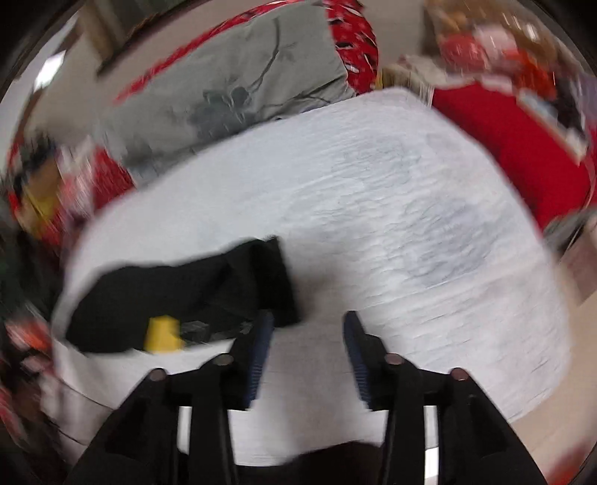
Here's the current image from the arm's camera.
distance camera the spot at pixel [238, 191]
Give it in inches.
12.8 in
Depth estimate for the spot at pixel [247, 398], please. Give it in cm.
6.5 cm
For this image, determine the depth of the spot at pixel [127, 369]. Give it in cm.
23.2 cm
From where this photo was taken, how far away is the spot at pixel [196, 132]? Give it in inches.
17.3 in
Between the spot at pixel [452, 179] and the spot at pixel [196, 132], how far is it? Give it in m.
0.521 m
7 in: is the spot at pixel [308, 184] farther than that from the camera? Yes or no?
yes
